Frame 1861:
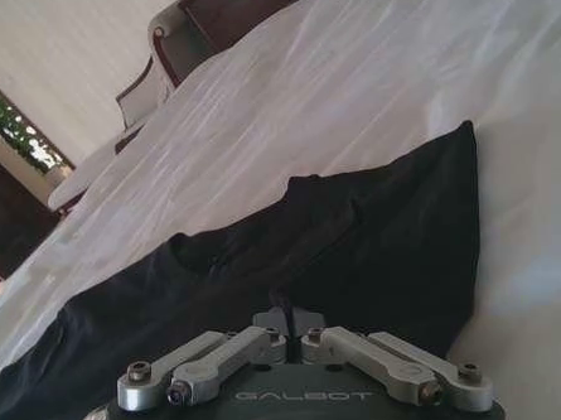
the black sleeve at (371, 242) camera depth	339 millimeters.
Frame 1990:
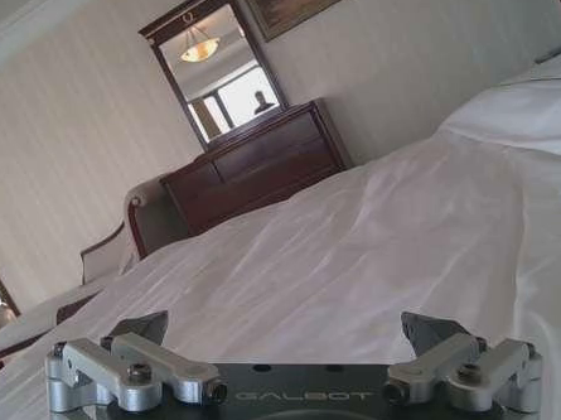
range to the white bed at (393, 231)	732 millimeters.
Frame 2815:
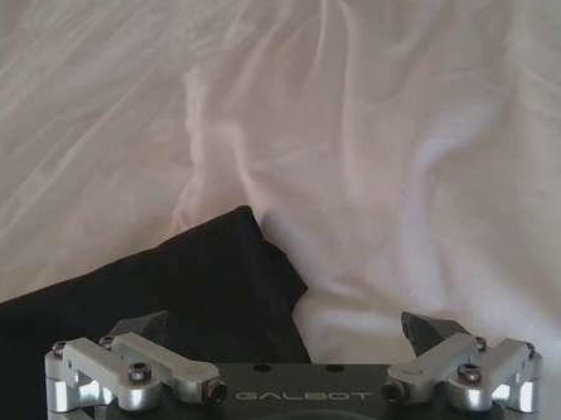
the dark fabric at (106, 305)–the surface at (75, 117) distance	296 millimeters.
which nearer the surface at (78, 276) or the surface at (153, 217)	The surface at (78, 276).
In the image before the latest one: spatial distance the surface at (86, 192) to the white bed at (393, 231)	3604 millimeters.
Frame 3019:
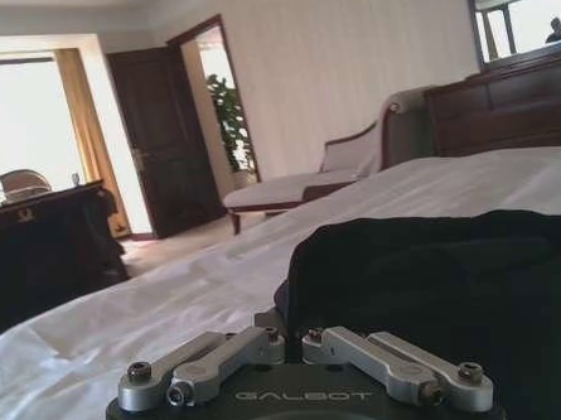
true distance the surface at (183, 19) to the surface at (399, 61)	2461 millimeters.
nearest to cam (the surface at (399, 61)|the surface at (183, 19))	The surface at (399, 61).
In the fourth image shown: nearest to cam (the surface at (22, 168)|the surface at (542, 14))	The surface at (542, 14).
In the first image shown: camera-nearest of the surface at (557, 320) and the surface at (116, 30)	The surface at (557, 320).
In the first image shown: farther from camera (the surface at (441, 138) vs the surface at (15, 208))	The surface at (15, 208).
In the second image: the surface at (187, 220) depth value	3284 millimeters.
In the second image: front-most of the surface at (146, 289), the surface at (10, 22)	The surface at (146, 289).
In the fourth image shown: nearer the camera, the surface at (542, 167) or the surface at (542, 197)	The surface at (542, 197).
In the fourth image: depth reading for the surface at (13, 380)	677 millimeters.
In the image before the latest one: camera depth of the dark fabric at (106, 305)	316 millimeters.
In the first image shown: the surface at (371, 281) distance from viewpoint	313 millimeters.
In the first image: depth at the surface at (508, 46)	428 millimeters.
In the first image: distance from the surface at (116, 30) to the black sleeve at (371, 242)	3887 millimeters.
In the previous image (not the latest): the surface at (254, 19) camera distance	550 millimeters.
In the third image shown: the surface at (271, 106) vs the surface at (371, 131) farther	The surface at (271, 106).
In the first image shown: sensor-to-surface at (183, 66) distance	3163 millimeters.
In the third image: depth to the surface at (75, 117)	535 millimeters.
